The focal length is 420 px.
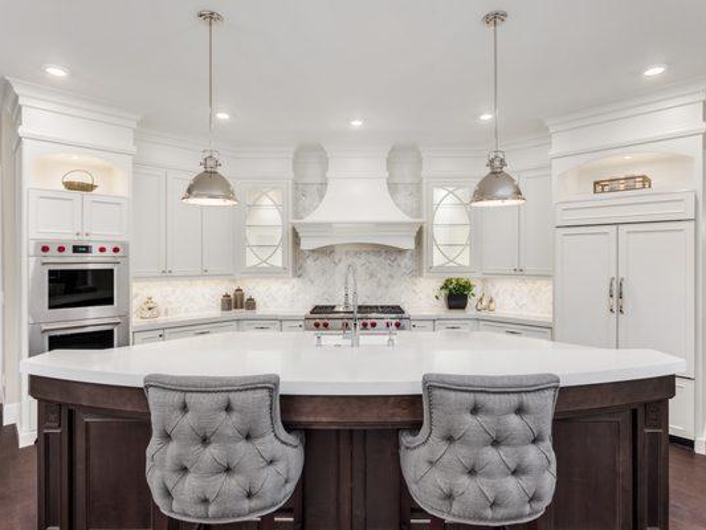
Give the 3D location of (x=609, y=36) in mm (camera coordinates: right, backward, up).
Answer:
(1599, -2609, 1422)

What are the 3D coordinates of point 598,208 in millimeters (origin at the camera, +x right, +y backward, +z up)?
(2161, -3697, 496)

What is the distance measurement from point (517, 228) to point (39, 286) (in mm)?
4545

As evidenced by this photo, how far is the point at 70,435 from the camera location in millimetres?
2007

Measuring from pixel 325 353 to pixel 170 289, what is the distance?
320 centimetres

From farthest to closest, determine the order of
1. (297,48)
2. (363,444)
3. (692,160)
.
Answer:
(692,160)
(297,48)
(363,444)

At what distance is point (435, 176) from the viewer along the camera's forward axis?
16.3ft

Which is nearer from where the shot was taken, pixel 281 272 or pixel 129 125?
pixel 129 125

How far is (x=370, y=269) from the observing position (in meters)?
5.27

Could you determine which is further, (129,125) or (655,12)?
(129,125)

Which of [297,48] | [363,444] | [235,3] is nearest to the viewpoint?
[363,444]

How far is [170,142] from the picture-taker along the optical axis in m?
4.49

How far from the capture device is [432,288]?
5.29 meters

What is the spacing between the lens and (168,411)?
149 centimetres

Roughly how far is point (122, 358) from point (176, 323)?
2.19m

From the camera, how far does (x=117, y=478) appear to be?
6.53ft

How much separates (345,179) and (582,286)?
8.92ft

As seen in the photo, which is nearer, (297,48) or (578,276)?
(297,48)

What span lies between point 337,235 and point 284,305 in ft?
3.99

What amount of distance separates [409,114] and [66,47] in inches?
107

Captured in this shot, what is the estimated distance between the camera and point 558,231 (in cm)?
397

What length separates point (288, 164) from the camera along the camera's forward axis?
16.4 feet

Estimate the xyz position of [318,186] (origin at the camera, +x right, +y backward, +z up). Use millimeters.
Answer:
(-424, -5136, 966)
